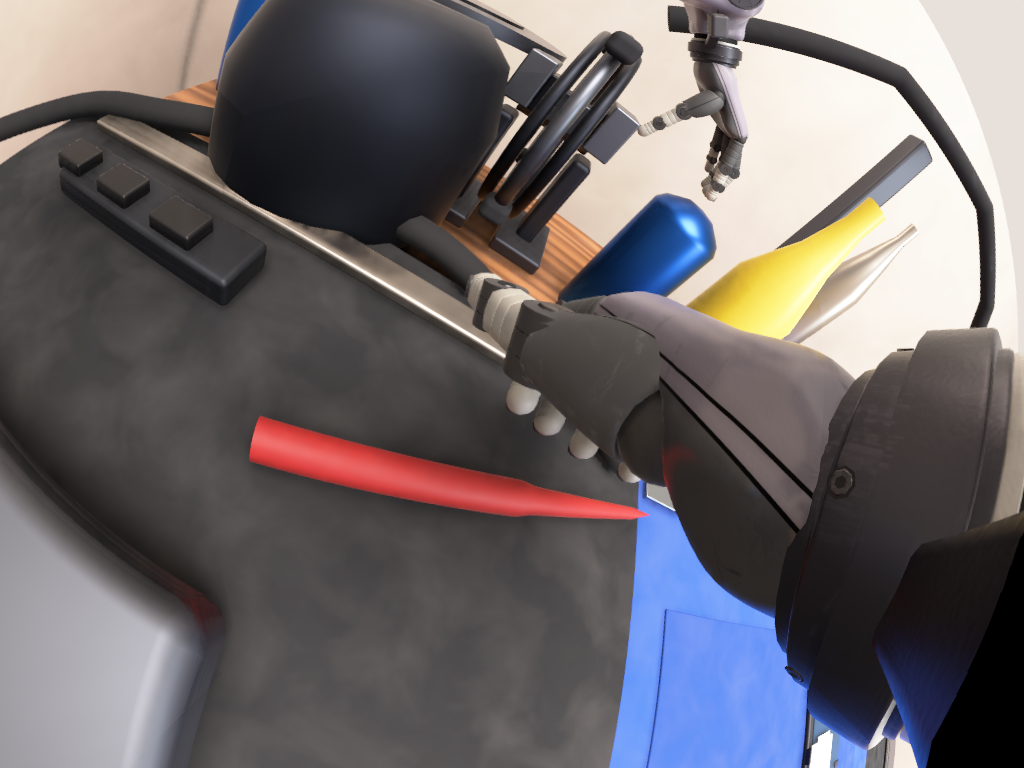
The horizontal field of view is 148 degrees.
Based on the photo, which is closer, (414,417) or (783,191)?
(414,417)

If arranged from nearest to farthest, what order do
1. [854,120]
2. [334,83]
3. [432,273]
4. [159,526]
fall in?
[159,526], [334,83], [432,273], [854,120]

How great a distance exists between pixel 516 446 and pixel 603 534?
80 millimetres

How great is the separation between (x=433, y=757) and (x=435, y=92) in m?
0.326

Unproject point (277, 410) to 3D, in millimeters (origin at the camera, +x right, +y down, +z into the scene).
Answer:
(-109, 12, 162)

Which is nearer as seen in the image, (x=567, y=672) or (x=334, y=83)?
(x=334, y=83)

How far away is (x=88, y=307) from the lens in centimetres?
11.6

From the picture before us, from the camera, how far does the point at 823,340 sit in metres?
1.120

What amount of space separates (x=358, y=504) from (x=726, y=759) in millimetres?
336

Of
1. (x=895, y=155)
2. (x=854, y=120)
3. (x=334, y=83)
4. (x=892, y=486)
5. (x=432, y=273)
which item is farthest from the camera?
(x=854, y=120)

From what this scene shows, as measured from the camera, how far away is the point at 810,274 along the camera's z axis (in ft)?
0.840

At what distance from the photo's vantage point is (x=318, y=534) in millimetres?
147

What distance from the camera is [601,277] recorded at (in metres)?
0.315

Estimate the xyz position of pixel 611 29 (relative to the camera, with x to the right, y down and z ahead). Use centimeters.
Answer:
(23.2, -82.5, 64.3)

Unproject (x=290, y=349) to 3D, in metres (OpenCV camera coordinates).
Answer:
(-0.113, -0.018, 0.180)

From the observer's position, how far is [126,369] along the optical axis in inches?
4.80

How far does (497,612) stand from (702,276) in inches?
46.29

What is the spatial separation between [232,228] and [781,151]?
1.159m

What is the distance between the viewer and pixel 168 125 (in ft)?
0.565

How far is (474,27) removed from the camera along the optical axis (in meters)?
0.173

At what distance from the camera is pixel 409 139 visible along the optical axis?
7.29 inches

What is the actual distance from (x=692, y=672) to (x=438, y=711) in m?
0.188

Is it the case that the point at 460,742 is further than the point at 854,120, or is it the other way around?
the point at 854,120
